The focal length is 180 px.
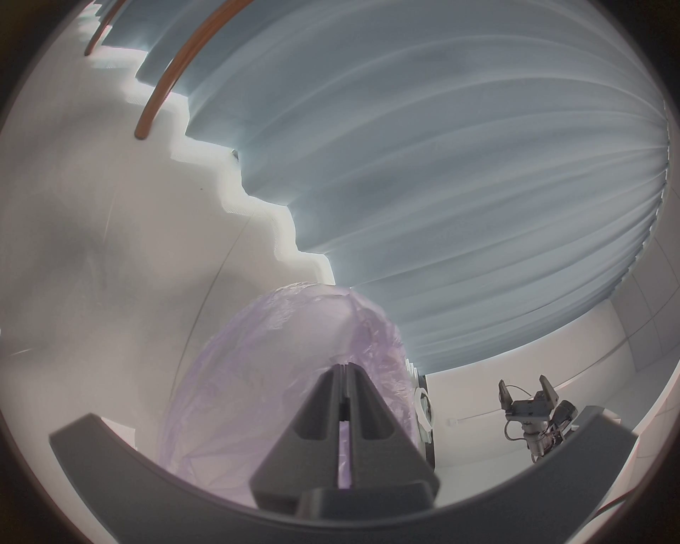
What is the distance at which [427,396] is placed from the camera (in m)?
1.508

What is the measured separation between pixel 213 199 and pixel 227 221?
59mm

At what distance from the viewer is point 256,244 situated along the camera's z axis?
0.402 m

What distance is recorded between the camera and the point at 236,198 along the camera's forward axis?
38.3cm

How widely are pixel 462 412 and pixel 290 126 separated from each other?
2.395 m

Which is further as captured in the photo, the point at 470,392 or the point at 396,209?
the point at 470,392

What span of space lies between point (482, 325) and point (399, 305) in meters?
0.616

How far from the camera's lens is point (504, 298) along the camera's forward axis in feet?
2.296

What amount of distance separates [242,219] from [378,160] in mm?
340

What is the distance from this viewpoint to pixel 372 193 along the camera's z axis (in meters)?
0.427

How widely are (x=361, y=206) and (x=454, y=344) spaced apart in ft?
3.809

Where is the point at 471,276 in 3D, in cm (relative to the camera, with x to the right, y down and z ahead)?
(52.4, 1.7, 63.2)

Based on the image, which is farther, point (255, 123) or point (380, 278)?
point (380, 278)

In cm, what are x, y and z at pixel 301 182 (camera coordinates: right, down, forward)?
(-9.1, -20.9, 39.6)

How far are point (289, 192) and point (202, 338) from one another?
0.361 metres

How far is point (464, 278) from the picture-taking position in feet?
2.102

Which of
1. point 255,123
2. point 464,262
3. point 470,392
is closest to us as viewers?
point 255,123

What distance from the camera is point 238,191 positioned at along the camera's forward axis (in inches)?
15.54

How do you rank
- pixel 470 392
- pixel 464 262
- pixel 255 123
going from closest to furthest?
1. pixel 255 123
2. pixel 464 262
3. pixel 470 392

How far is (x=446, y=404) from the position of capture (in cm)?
146.2

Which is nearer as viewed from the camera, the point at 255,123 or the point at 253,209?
the point at 255,123

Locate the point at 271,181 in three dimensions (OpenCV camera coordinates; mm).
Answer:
(-146, -194, 350)

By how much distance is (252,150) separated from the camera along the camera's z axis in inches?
13.37
